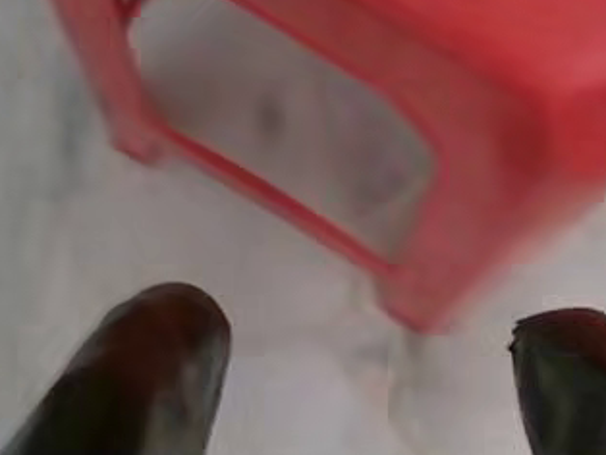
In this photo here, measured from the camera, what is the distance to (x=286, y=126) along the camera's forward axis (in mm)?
677

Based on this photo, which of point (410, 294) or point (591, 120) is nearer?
point (591, 120)

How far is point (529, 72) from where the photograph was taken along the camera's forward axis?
0.740 ft

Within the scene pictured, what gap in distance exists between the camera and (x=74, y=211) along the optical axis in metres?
0.673

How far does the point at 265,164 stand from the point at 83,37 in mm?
262

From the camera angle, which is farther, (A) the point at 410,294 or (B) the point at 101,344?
(A) the point at 410,294

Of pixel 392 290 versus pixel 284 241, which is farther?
pixel 284 241

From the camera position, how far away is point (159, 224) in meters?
0.670

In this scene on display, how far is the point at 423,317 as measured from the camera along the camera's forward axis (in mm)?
579

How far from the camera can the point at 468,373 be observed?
0.650 m

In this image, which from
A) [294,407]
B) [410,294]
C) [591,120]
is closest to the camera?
[591,120]

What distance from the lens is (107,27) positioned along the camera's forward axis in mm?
401

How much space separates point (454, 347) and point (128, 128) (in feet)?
1.048

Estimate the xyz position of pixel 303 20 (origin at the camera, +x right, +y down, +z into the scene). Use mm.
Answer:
(0, -66, 255)

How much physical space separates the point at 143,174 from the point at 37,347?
0.173 meters

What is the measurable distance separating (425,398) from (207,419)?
57.7 cm

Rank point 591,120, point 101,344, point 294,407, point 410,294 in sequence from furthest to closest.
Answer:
1. point 294,407
2. point 410,294
3. point 591,120
4. point 101,344

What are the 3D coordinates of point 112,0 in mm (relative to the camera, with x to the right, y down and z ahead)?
(-87, -103, 363)

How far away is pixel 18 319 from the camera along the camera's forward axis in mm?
659

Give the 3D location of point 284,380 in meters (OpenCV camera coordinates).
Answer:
(-0.017, 0.130, 0.649)

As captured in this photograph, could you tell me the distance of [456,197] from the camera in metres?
0.316

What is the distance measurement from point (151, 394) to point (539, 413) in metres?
0.048
